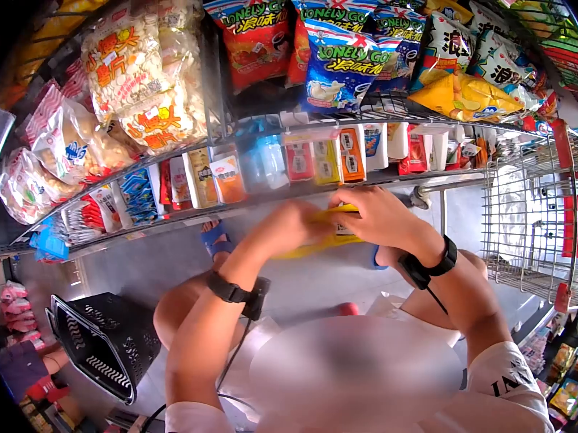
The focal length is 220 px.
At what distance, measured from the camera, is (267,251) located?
0.298m

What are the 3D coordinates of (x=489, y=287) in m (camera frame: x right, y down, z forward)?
(0.322, 0.115, 0.236)

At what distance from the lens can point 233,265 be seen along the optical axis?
0.282 meters

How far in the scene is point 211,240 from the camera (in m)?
0.796

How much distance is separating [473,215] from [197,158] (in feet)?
3.874

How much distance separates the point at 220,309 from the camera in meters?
0.267

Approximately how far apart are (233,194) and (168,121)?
357 millimetres

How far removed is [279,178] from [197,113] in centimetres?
29.3

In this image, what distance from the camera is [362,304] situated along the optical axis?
0.780m

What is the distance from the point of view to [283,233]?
1.013 ft

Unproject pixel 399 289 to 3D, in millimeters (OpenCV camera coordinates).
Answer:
(436, 293, 774)

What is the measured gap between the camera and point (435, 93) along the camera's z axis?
0.338 m

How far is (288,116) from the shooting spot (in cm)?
54.2

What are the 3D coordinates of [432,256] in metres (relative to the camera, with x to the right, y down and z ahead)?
(0.204, 0.057, 0.266)

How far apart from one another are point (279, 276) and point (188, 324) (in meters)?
0.547

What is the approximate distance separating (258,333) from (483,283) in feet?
1.439

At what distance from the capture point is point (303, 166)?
605 millimetres

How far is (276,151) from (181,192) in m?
0.303
